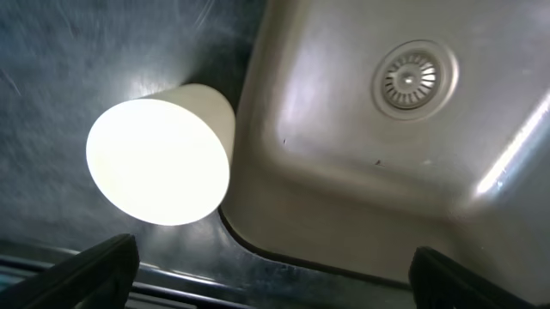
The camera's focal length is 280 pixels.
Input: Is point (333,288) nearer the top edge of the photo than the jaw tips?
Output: no
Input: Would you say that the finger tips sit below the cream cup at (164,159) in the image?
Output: yes
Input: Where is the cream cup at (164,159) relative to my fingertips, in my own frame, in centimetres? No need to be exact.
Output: 6 cm to the left; 1 cm up; 5 cm forward
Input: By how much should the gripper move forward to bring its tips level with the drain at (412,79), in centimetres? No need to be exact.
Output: 16 cm
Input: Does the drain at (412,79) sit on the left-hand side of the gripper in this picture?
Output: no
